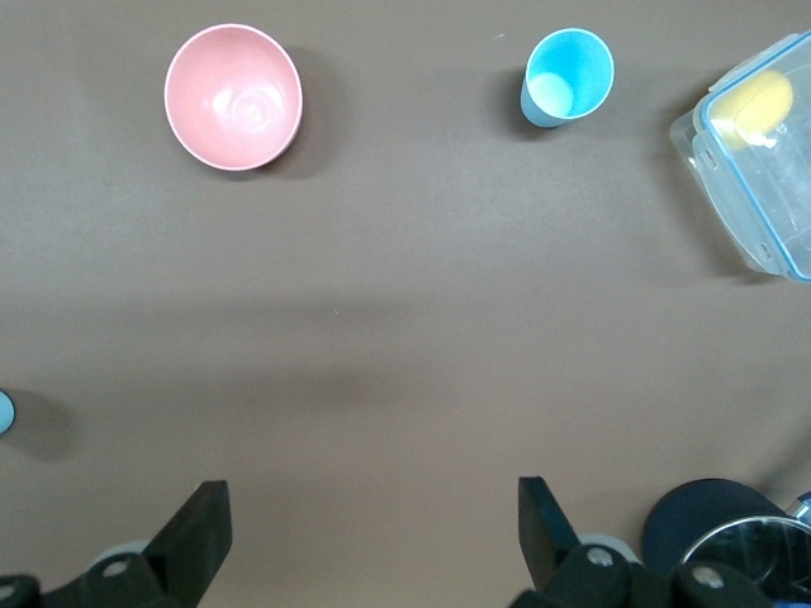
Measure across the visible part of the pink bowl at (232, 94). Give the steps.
Physical span ~ 13.2 cm
Edges: (165, 97), (302, 97)
Span in the image = 302 - 165 = 137 px
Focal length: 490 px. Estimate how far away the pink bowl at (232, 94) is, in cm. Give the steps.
Depth = focal length * physical span / span in the image = 490 * 13.2 / 137 = 47.2 cm
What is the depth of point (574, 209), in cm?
52.0
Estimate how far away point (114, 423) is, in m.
0.57
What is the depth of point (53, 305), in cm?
55.7
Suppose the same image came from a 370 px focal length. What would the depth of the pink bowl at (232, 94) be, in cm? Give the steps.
Depth = focal length * physical span / span in the image = 370 * 13.2 / 137 = 35.6 cm
